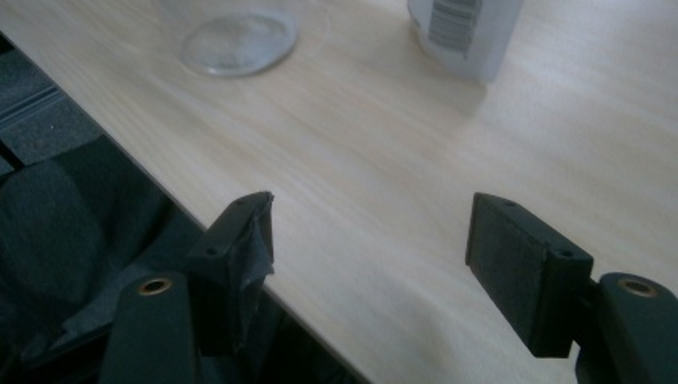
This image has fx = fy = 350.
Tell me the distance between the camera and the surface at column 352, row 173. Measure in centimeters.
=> The depth is 16.5 cm.
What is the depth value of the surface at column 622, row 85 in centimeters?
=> It's roughly 19.7 cm from the lens.
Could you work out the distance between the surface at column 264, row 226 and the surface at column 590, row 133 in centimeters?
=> 17.6 cm
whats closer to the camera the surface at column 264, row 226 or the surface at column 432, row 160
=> Should be the surface at column 264, row 226.
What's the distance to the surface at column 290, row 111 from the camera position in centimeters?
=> Somewhere near 19.1 cm.
